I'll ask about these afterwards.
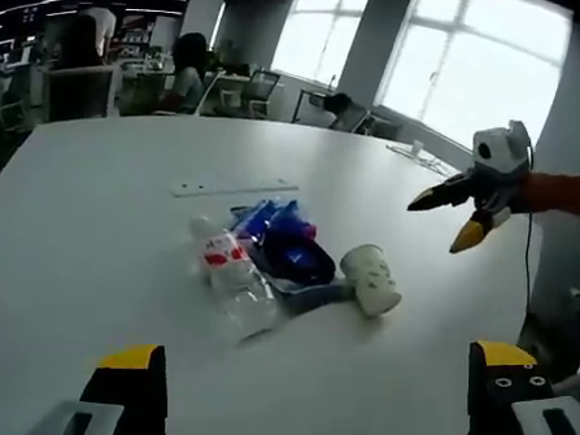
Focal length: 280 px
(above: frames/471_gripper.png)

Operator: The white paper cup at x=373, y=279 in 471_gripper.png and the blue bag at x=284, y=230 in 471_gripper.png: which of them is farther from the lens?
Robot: the blue bag
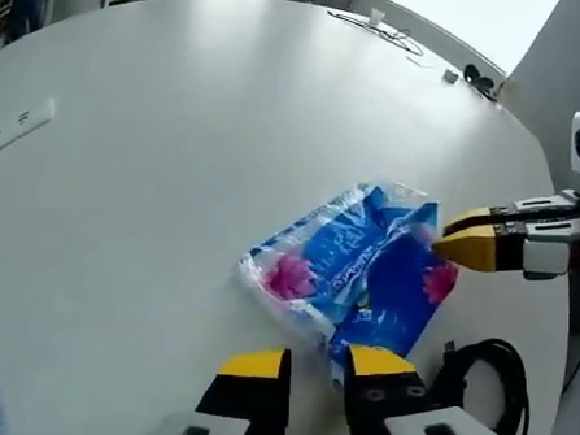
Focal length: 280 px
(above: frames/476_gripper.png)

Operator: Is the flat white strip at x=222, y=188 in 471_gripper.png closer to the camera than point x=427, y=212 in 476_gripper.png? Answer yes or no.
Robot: no
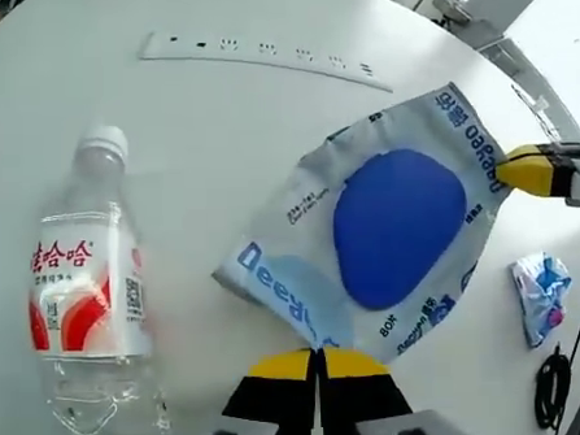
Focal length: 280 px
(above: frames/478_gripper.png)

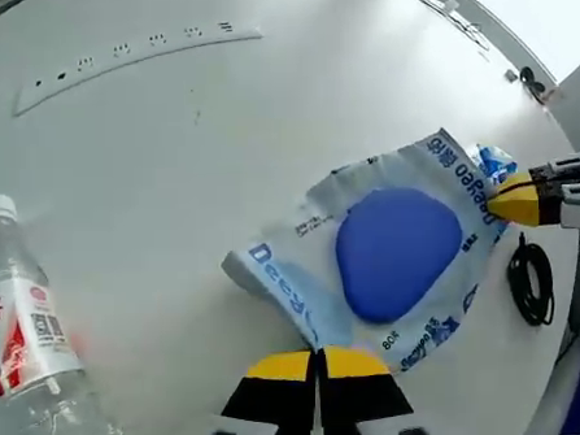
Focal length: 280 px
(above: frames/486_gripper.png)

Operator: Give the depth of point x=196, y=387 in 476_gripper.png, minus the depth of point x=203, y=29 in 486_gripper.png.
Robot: -15 centimeters
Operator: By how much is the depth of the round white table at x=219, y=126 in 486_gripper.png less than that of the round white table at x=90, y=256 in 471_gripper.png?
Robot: 10 centimeters
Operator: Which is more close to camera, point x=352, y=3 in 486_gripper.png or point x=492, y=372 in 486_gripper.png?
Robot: point x=492, y=372 in 486_gripper.png
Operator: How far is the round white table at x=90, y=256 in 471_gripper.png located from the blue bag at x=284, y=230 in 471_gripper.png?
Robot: 29 centimeters
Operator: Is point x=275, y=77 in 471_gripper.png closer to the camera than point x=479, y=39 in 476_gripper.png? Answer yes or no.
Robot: no
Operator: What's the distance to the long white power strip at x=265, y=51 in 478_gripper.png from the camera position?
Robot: 25 centimeters
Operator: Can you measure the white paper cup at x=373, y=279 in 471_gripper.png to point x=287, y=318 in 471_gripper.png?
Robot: 12 centimeters
